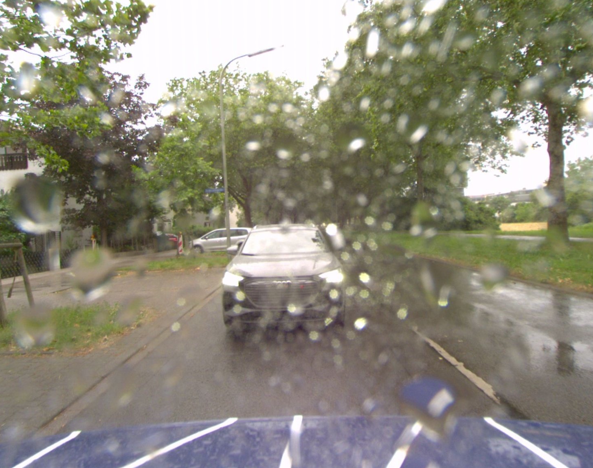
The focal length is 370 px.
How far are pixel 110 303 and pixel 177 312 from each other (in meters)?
2.41

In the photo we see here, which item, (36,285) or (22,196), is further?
(22,196)

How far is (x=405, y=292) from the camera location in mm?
8885

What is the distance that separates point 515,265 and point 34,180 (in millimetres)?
24106

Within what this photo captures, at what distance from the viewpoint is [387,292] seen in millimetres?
9034

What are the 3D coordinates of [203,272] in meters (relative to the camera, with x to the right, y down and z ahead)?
(-3.70, 1.51, 14.68)

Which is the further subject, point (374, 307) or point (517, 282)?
point (517, 282)

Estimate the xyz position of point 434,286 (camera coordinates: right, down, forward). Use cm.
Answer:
(355, 135, 955)

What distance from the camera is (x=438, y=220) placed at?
165ft

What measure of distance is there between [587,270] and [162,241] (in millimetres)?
28098

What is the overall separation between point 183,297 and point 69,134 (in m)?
4.55

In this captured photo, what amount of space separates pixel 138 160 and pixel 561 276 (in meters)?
21.9

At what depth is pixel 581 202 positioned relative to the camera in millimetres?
45901

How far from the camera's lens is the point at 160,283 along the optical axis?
12.1m

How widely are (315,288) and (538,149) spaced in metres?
17.9

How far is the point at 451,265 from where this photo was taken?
44.2 feet

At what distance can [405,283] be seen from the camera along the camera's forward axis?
10.3 meters

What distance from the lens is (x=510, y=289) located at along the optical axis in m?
8.99

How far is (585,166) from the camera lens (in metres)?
69.6

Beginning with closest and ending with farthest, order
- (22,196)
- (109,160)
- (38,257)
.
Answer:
1. (38,257)
2. (109,160)
3. (22,196)

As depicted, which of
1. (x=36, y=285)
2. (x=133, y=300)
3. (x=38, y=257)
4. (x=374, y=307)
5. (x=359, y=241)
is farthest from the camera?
(x=359, y=241)

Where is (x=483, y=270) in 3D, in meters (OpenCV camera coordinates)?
(5.67, 1.12, 11.25)

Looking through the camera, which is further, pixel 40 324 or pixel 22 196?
pixel 22 196
